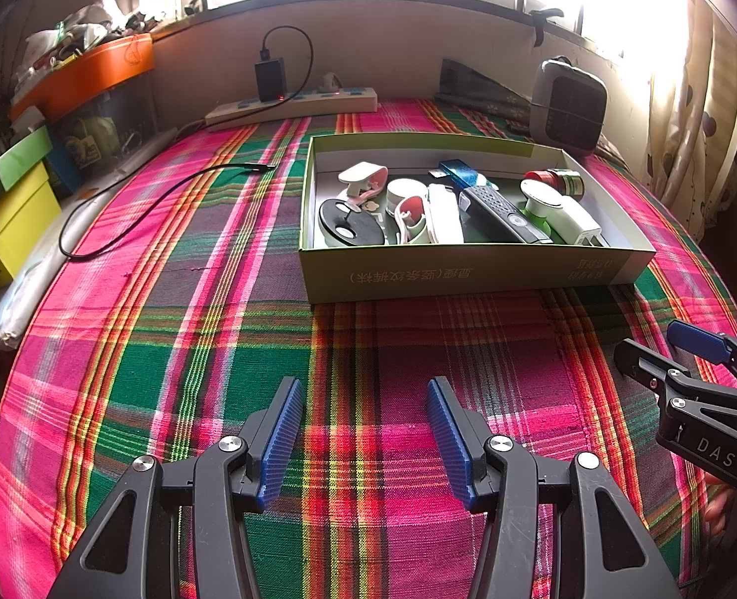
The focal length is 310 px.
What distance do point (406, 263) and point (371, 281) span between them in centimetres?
1.9

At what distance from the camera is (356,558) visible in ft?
0.26

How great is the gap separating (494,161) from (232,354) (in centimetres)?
25.7

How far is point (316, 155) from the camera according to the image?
0.23 metres

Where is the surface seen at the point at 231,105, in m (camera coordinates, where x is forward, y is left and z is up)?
(0.373, 0.211, 0.304)

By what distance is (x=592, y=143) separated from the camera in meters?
0.31

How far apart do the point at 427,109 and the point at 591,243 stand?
1.127 ft

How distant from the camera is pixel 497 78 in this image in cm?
40.8

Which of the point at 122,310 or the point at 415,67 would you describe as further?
the point at 415,67

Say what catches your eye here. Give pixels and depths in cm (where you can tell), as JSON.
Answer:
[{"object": "white charger", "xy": [580, 222], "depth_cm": 17.6}, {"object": "black remote", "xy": [501, 212], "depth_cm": 17.0}, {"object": "shallow green cardboard box", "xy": [463, 276], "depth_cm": 14.5}, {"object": "black cable", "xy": [127, 230]}, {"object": "red-capped bottle", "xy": [558, 179], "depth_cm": 19.7}, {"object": "power strip", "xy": [294, 105], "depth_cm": 35.8}]

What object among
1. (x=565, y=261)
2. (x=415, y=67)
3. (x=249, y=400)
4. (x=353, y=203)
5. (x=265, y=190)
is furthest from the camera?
(x=415, y=67)

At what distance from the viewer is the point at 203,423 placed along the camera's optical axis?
111mm

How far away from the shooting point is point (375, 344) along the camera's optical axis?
139 mm

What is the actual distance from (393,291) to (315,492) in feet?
0.32

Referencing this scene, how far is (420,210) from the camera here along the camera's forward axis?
17.6cm

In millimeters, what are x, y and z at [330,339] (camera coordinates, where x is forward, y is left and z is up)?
(140, 18, -18)

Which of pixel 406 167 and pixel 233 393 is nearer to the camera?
pixel 233 393

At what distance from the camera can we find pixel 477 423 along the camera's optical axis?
0.08 m
